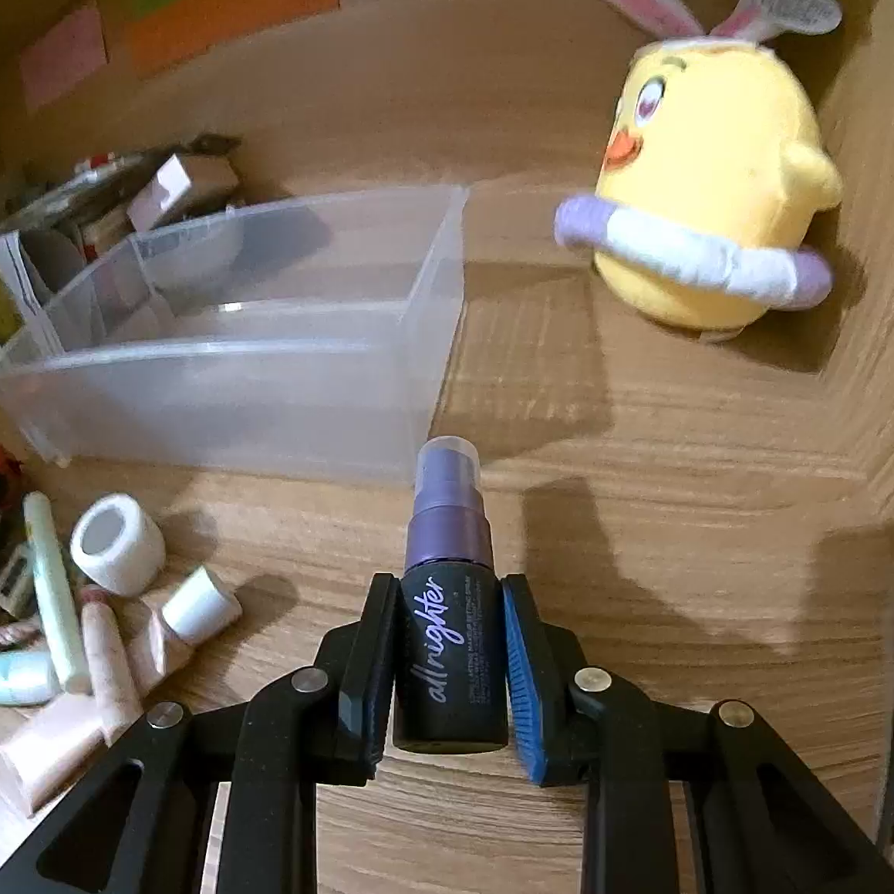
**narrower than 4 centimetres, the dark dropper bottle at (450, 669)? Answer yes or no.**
yes

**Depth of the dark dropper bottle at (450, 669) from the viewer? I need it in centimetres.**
Looks like 9.1 centimetres.

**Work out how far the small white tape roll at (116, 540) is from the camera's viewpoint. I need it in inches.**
I'd estimate 6.5 inches.

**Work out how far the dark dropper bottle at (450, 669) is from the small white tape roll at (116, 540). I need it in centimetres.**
It comes to 15.8 centimetres.

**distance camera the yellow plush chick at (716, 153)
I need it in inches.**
5.8 inches.

